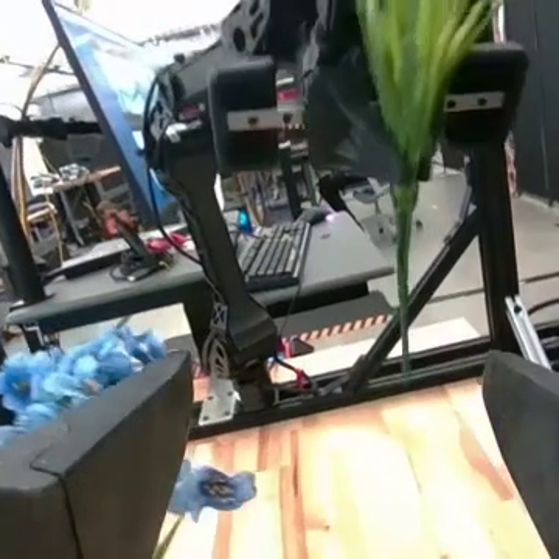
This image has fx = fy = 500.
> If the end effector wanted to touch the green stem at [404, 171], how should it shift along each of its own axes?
Right: 4.1 centimetres, up: 2.4 centimetres and forward: 14.4 centimetres
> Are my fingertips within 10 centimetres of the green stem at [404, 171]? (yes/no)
No
